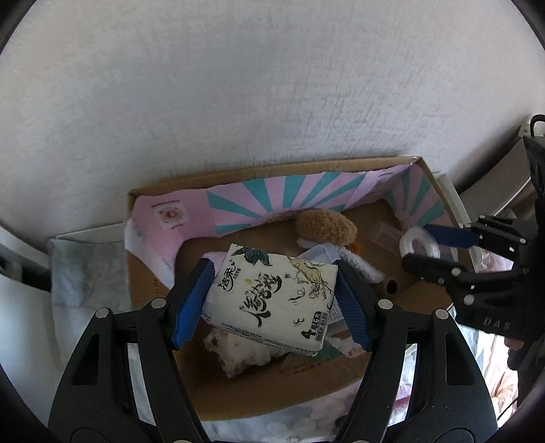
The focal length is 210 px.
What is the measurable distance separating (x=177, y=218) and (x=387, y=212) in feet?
0.875

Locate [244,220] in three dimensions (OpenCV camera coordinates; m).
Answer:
(-0.028, 0.003, 0.219)

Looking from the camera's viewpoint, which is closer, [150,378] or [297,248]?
[150,378]

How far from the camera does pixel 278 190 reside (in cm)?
19.1

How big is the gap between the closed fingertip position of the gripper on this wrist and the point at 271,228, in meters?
0.116

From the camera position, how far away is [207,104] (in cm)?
12.3

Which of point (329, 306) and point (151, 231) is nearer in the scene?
point (329, 306)

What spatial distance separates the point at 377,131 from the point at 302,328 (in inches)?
6.99

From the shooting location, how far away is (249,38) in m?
0.092

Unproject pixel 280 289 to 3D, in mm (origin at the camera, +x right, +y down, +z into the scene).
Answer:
(5, 35, 99)

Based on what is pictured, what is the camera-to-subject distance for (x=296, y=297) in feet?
0.313

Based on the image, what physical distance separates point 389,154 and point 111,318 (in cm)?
26.6

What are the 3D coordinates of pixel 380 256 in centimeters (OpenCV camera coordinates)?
(14.1, 5.0, 24.2)

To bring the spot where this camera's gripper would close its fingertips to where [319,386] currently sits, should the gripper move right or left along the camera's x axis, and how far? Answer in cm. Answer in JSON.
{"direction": "right", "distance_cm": 3.1}

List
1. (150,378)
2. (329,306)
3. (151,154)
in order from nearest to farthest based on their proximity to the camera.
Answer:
(150,378), (329,306), (151,154)

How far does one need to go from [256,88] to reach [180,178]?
9.8 cm

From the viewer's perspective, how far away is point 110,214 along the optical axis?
0.595ft

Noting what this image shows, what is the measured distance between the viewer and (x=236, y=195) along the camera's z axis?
18.1 centimetres

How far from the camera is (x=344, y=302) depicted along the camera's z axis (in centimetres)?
9.0

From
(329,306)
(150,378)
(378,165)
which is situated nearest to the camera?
(150,378)

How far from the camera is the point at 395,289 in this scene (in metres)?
0.203

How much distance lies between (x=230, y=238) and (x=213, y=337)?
0.112 m

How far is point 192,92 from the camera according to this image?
4.38 inches

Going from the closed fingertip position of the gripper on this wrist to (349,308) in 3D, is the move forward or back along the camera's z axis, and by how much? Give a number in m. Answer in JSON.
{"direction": "back", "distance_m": 0.048}

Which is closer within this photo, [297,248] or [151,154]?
[151,154]

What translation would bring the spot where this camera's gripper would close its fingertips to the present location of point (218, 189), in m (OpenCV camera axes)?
(-0.043, -0.058, 0.036)

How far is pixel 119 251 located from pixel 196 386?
0.186m
